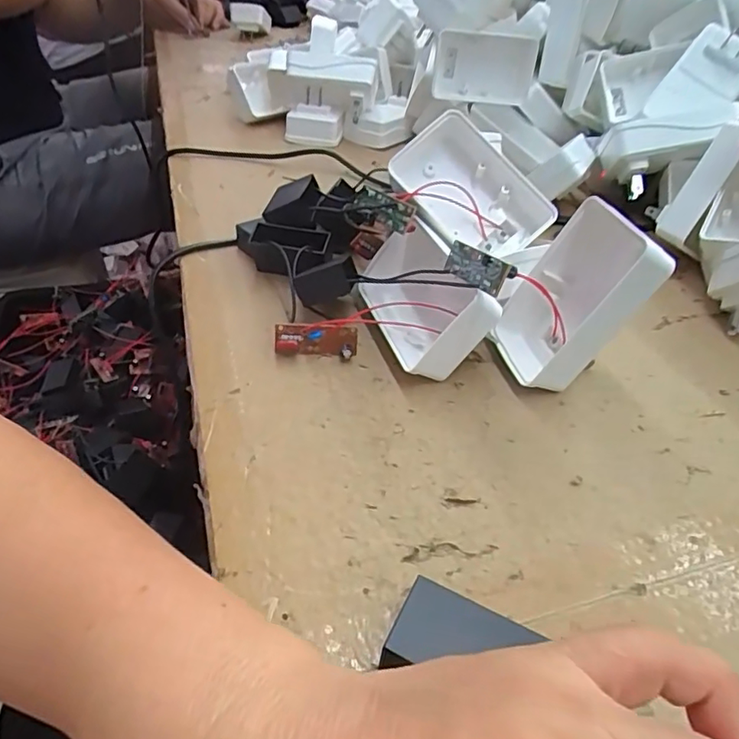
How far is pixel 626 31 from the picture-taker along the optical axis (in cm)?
50.6

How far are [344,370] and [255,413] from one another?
0.056m

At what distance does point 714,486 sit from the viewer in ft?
0.839

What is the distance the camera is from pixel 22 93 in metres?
0.877

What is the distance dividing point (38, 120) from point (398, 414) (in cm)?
93.7

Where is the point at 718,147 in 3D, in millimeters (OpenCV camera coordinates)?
(238, -151, 382)

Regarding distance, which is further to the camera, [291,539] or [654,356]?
[654,356]

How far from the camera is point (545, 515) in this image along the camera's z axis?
236 mm

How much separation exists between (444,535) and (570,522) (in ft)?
0.178

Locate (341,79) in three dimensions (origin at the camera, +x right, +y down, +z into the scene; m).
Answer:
(-0.027, -0.282, 0.547)

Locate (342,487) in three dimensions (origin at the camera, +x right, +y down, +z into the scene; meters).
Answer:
(-0.012, 0.051, 0.240)

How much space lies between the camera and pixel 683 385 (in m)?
0.308

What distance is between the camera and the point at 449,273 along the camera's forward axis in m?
0.282

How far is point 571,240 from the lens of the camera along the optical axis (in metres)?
0.282

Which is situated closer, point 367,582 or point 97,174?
point 367,582

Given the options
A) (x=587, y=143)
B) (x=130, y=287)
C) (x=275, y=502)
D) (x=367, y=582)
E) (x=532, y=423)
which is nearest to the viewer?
(x=367, y=582)

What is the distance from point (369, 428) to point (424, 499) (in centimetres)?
4.7

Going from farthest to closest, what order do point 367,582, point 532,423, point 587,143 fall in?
point 587,143
point 532,423
point 367,582

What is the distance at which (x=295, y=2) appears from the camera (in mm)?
1078

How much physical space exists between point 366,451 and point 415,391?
51mm

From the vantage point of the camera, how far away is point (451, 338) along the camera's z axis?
10.91 inches
